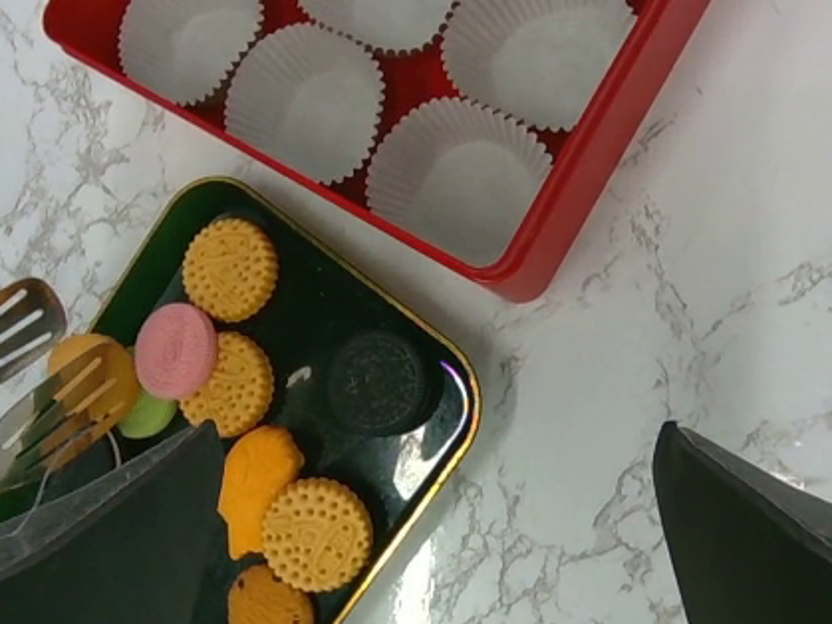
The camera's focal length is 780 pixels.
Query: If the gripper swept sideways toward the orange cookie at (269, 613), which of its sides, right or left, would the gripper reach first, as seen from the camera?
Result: right
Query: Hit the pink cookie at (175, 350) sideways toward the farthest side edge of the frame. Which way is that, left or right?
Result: right
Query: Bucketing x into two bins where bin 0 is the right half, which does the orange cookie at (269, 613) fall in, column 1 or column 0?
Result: column 1
